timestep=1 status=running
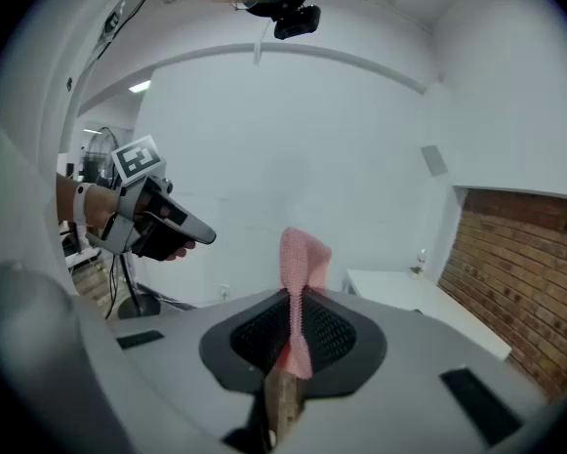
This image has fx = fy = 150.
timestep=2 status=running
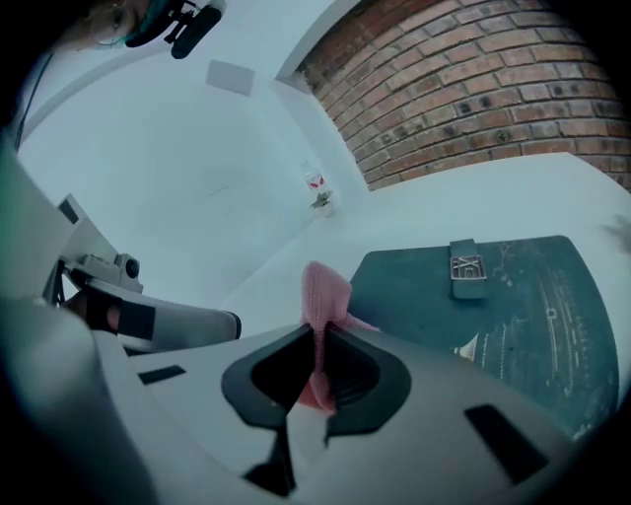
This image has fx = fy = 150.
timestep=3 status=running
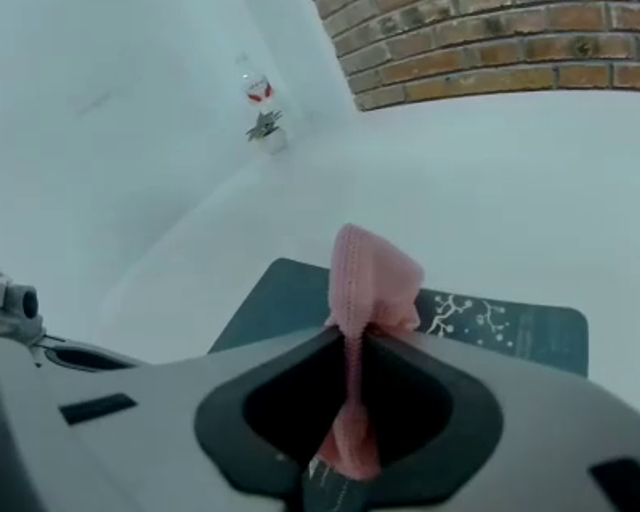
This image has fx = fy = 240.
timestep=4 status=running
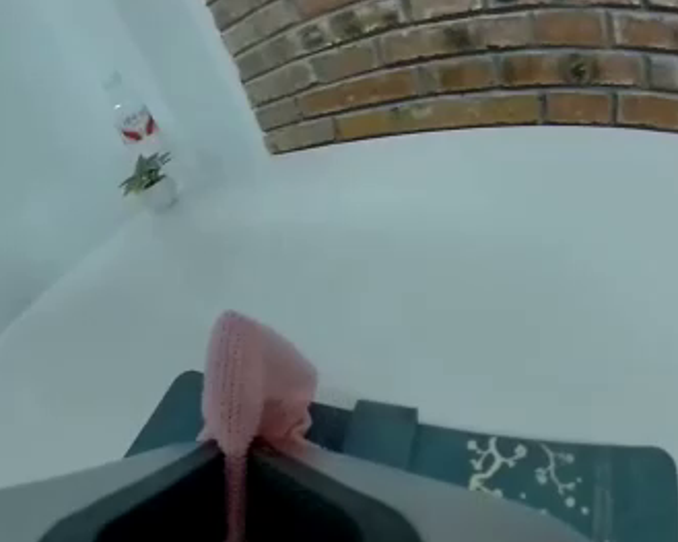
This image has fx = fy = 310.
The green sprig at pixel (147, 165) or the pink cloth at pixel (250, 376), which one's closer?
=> Between the pink cloth at pixel (250, 376) and the green sprig at pixel (147, 165), the one that comes first in depth is the pink cloth.
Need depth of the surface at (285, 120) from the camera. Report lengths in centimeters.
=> The camera sees the surface at (285, 120) at a depth of 62.3 centimetres.
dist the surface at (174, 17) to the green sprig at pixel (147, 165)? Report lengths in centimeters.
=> The direct distance between the surface at (174, 17) and the green sprig at pixel (147, 165) works out to 33.4 centimetres.
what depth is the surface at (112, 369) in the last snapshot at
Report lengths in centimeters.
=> The z-distance from the camera to the surface at (112, 369) in the last snapshot is 17.2 centimetres.
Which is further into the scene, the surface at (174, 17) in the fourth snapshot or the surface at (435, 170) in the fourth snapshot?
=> Of the surface at (174, 17) in the fourth snapshot and the surface at (435, 170) in the fourth snapshot, the camera is farther from the surface at (174, 17) in the fourth snapshot.
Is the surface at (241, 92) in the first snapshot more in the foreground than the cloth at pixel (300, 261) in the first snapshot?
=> no
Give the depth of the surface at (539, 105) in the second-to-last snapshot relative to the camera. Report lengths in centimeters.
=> Seen from the camera, the surface at (539, 105) in the second-to-last snapshot lies at a depth of 19.2 centimetres.
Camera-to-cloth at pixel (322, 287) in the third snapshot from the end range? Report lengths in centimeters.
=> The cloth at pixel (322, 287) in the third snapshot from the end has a depth from the camera of 10.2 centimetres.
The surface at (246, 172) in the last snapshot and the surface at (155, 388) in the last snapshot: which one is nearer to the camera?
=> Between the surface at (155, 388) in the last snapshot and the surface at (246, 172) in the last snapshot, the nearer to the camera turns out to be the surface at (155, 388) in the last snapshot.
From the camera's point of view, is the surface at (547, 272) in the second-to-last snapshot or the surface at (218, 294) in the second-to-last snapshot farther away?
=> From the camera's viewpoint, the farther of the surface at (218, 294) in the second-to-last snapshot and the surface at (547, 272) in the second-to-last snapshot is the surface at (218, 294) in the second-to-last snapshot.
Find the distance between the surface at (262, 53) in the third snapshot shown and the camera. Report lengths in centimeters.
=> The scene depth at the surface at (262, 53) in the third snapshot shown is 43.9 centimetres.
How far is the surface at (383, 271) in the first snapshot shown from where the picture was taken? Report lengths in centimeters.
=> In camera coordinates, the surface at (383, 271) in the first snapshot shown has a depth of 90.8 centimetres.
